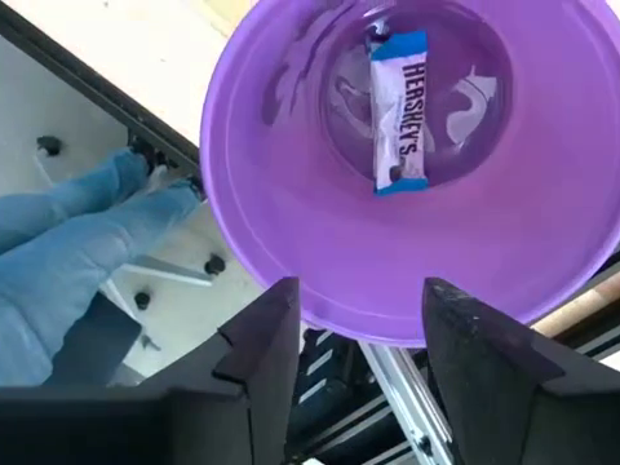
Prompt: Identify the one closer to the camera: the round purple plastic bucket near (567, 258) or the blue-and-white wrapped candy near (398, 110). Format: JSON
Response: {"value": "round purple plastic bucket"}

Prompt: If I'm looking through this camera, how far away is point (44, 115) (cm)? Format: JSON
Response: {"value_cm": 126.9}

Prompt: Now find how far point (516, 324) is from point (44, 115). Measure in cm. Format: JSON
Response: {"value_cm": 149.2}

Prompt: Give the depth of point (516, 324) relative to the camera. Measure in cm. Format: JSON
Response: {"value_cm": 7.4}

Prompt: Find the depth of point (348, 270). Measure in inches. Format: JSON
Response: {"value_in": 7.7}

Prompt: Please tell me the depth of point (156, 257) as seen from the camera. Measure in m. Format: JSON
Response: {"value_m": 1.463}

